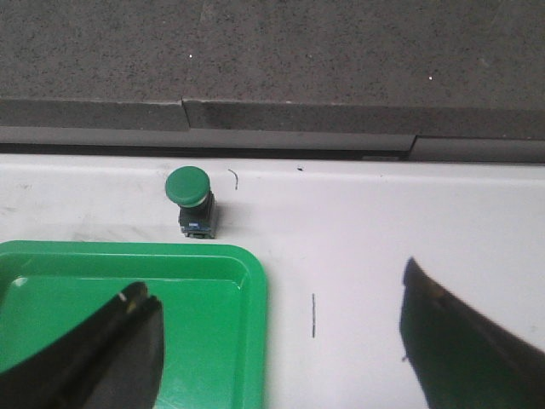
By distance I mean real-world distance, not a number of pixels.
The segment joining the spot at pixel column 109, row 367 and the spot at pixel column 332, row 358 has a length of 0.296 meters.
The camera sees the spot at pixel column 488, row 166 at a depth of 0.446 meters.
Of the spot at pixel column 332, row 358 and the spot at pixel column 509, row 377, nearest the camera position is the spot at pixel column 509, row 377.
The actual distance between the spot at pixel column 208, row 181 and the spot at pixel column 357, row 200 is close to 0.160 meters.
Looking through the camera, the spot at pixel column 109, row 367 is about 0.085 meters away.
